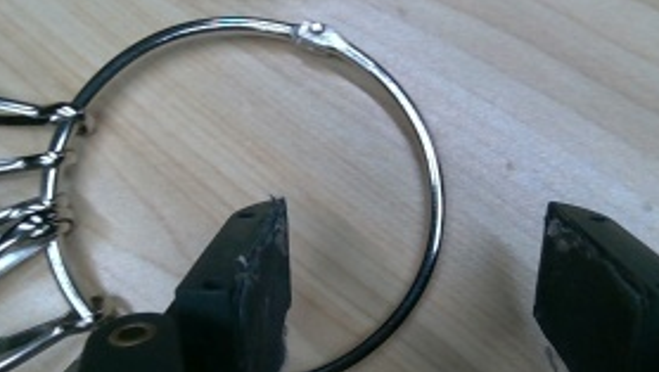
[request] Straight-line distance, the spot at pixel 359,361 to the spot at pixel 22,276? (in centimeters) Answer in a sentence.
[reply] The distance from the spot at pixel 359,361 to the spot at pixel 22,276 is 7.8 cm.
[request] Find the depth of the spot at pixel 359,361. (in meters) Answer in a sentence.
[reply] The spot at pixel 359,361 is at a depth of 0.109 m.
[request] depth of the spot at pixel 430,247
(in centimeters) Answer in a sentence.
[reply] The range from the camera to the spot at pixel 430,247 is 11.4 cm.
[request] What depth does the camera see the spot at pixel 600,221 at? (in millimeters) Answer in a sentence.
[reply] The spot at pixel 600,221 has a depth from the camera of 84 mm.
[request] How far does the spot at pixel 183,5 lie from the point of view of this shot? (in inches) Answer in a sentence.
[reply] Along the camera's viewing axis, the spot at pixel 183,5 is 5.3 in out.
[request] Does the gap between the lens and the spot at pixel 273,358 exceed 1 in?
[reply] yes
